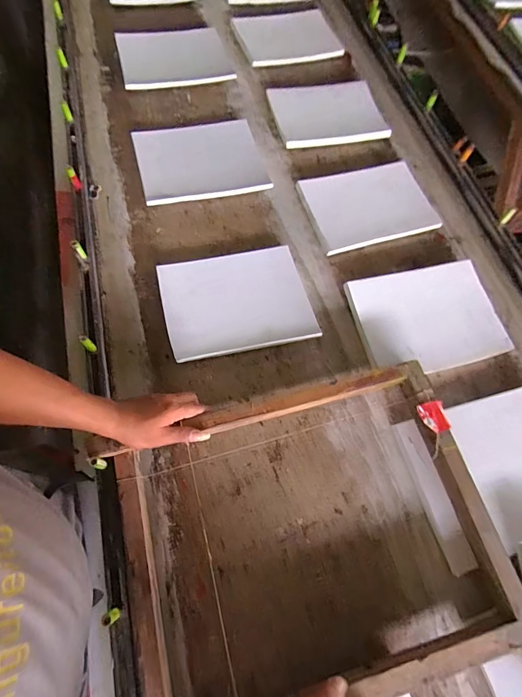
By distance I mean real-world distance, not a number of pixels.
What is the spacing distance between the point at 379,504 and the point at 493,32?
130.9 cm

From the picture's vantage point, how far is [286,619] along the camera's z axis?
52.3cm

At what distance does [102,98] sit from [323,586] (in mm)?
1050

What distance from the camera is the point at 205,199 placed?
2.573 feet

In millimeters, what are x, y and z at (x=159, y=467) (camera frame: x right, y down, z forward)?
(-159, 186, 586)

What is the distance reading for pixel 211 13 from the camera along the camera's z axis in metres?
0.99

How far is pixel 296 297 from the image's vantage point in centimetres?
69.0

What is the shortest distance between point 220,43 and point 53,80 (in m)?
0.44

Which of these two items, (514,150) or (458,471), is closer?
(458,471)

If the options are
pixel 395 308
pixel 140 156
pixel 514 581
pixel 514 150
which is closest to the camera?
pixel 514 581

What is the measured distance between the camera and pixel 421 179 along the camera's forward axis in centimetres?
87.4

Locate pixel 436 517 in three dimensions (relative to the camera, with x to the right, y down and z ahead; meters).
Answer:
(0.266, 0.256, 0.569)

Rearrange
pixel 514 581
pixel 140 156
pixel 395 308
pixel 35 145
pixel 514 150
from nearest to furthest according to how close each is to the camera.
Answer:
pixel 514 581 < pixel 395 308 < pixel 140 156 < pixel 35 145 < pixel 514 150

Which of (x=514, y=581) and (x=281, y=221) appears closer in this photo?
(x=514, y=581)

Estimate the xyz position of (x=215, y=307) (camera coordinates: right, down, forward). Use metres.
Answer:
(-0.083, -0.076, 0.687)

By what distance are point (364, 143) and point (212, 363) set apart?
2.108 feet

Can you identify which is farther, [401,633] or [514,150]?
[514,150]

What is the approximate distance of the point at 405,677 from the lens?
45.6cm

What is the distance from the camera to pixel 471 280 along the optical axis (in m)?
0.73

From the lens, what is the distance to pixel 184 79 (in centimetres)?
87.8

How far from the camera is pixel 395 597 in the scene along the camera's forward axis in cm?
53.2

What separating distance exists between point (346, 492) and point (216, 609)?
24.8cm

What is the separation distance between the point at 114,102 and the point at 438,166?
2.498 feet
